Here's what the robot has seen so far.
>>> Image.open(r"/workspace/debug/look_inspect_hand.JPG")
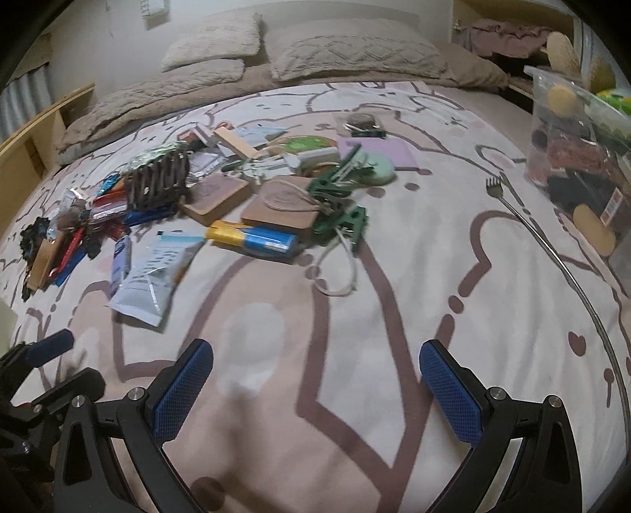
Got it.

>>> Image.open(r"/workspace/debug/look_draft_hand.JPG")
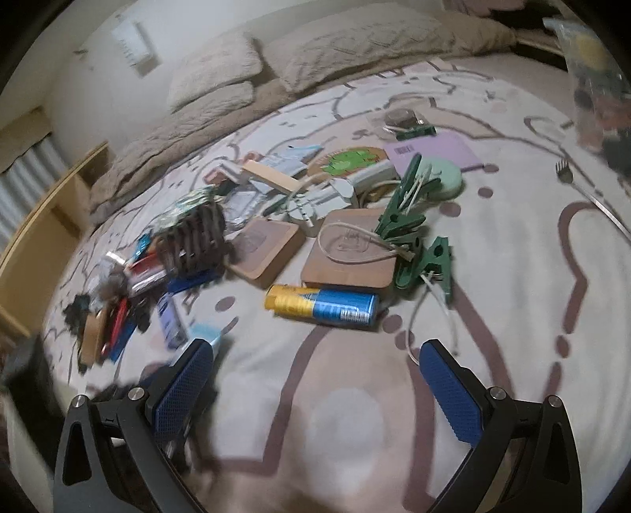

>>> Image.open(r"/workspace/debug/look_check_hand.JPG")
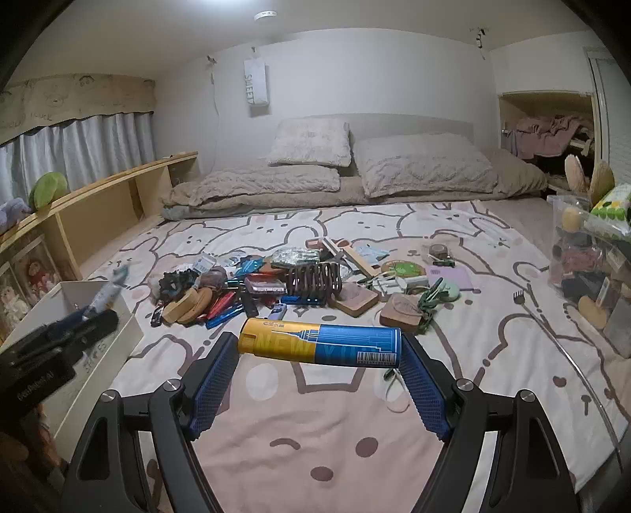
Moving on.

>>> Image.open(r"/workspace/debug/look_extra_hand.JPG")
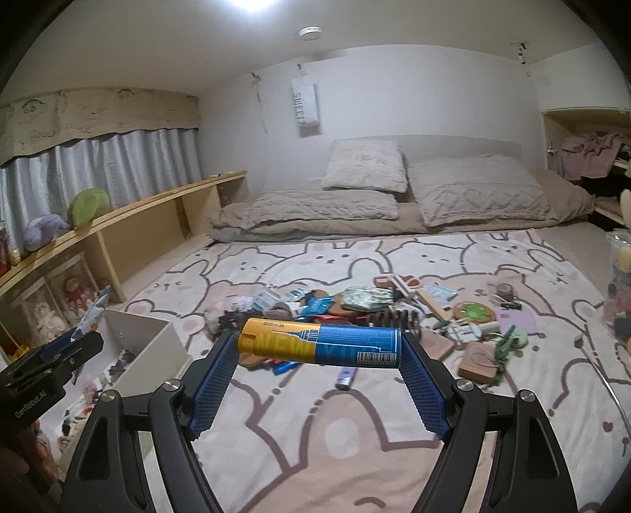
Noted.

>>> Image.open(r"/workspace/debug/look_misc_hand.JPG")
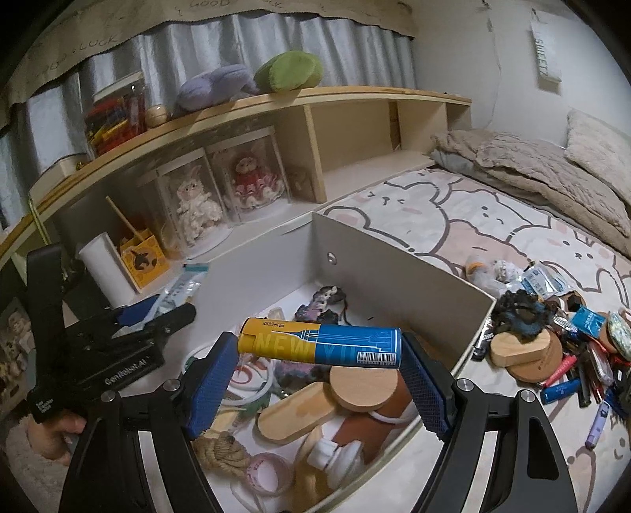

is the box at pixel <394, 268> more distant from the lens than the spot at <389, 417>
Yes

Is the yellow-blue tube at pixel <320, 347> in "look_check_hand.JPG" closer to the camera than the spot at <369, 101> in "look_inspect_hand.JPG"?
Yes

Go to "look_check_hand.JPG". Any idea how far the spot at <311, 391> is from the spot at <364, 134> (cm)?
Around 131.1 centimetres

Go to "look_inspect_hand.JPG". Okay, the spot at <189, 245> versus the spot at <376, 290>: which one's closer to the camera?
The spot at <376, 290>

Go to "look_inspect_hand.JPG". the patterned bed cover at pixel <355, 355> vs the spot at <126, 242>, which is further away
The spot at <126, 242>

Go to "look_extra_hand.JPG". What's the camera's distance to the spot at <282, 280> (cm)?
Around 70.7 centimetres

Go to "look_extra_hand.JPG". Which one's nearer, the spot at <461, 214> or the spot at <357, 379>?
The spot at <357, 379>

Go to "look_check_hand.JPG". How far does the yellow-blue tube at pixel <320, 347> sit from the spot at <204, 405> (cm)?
Around 5.4 centimetres

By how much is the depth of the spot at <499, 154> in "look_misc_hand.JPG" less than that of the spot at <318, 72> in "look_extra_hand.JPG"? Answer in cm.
42.1 centimetres

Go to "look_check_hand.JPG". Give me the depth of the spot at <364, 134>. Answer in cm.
Around 118.1 centimetres

